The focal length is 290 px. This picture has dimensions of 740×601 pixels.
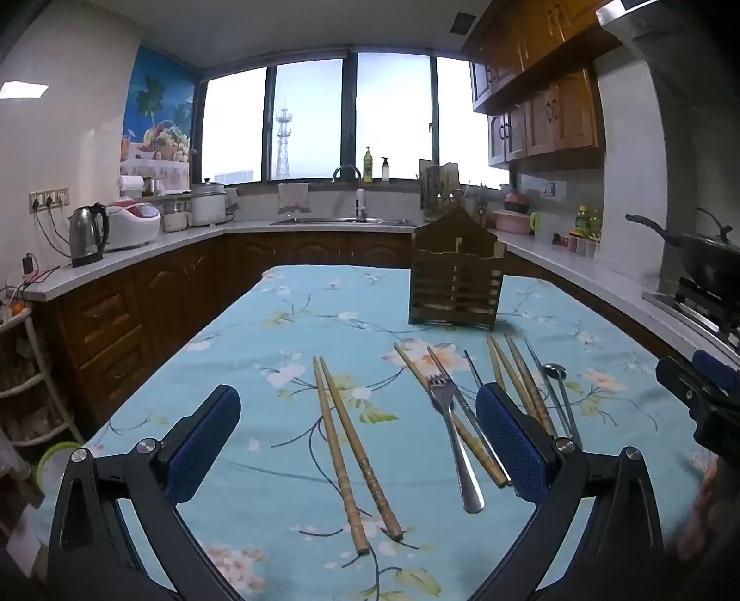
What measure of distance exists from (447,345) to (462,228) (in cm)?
19.8

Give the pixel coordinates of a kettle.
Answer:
(88, 235)

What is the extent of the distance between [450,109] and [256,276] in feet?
6.159

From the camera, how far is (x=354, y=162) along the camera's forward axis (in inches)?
76.99

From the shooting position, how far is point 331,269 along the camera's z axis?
0.744 metres

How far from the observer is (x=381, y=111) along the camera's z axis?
1.822m

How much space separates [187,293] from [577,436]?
1.435m

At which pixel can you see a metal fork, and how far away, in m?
[451, 434], 0.222 m

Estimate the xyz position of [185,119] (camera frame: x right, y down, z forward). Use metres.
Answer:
(-1.420, -1.531, 1.684)

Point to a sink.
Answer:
[342, 220]

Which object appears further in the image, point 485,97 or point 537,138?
point 485,97

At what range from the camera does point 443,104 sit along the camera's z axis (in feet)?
5.737

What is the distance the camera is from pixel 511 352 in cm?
34.9

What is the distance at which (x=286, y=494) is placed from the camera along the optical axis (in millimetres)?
162

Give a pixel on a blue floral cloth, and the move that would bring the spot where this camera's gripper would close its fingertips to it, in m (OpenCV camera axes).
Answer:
(286,333), offset (-0.100, 0.007, 0.270)

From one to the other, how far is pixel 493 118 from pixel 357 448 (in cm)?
220.4

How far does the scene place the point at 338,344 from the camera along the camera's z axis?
0.375 meters

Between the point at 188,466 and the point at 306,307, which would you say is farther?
the point at 306,307

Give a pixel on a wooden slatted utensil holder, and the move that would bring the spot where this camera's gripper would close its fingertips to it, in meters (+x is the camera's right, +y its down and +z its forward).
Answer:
(455, 282), offset (0.148, -0.066, 0.279)

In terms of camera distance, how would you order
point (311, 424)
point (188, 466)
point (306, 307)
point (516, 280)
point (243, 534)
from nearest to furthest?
point (188, 466) → point (243, 534) → point (311, 424) → point (306, 307) → point (516, 280)

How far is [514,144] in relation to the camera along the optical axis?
4.432 ft

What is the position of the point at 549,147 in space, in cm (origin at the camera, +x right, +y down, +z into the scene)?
(92.4, -75.0, 98.6)
